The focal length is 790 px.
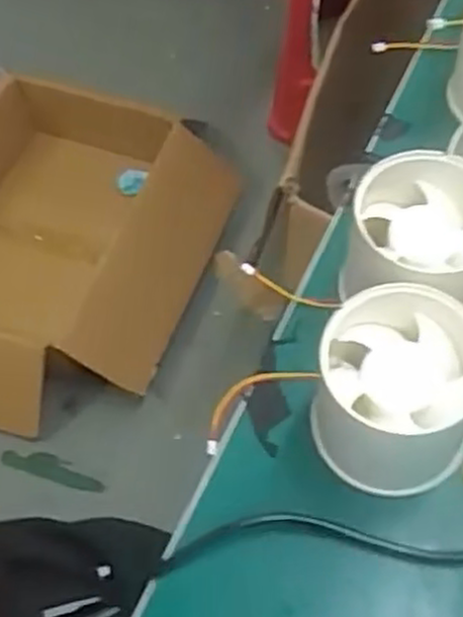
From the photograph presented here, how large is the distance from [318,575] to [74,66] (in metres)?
1.75

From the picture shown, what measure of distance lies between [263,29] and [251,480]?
4.665 ft

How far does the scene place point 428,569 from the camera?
0.25 meters

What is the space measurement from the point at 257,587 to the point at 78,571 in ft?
0.68

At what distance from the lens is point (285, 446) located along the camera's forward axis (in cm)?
27.6

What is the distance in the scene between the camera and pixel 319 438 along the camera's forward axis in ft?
0.90

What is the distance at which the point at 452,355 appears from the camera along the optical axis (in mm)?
248

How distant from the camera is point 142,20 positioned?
1.68 m

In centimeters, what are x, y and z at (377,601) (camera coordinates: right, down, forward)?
(4.7, 9.4, 24.4)

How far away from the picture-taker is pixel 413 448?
10.44 inches

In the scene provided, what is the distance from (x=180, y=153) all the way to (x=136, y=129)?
73 millimetres

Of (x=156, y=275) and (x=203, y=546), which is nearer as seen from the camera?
(x=203, y=546)

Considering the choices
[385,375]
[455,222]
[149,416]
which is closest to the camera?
[385,375]

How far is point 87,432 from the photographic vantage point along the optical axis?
1.06 m

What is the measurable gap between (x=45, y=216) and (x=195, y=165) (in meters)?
0.32

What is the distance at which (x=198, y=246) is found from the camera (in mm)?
1381

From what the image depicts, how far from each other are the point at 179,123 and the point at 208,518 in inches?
39.89

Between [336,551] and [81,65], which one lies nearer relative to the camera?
[336,551]

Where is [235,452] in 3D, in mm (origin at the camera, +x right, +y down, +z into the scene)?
(2, 51, 277)

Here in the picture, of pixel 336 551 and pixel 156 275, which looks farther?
pixel 156 275

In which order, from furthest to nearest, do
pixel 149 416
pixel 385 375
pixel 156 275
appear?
pixel 156 275 → pixel 149 416 → pixel 385 375

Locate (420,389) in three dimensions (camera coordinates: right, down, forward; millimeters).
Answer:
(60, 26, 242)

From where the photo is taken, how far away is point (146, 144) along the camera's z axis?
49.00 inches
